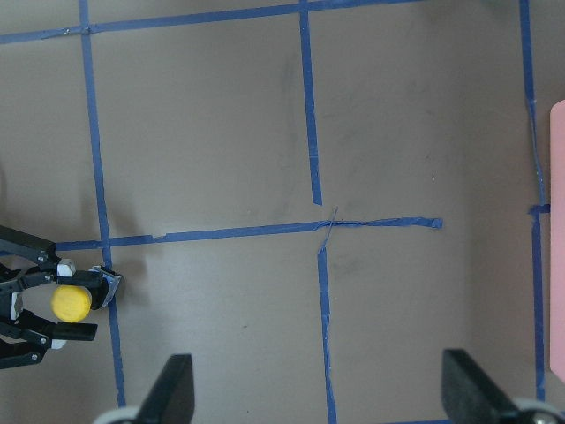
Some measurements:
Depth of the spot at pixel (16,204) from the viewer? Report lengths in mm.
463
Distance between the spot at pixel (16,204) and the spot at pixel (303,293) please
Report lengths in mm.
340
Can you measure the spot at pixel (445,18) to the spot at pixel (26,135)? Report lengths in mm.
475
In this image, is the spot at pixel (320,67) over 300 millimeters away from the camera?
yep
